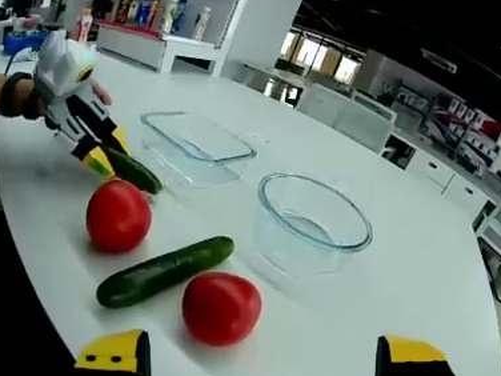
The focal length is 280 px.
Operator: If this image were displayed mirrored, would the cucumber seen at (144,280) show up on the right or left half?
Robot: Right.
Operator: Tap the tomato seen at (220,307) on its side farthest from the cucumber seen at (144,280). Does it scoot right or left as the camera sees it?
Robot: Left.
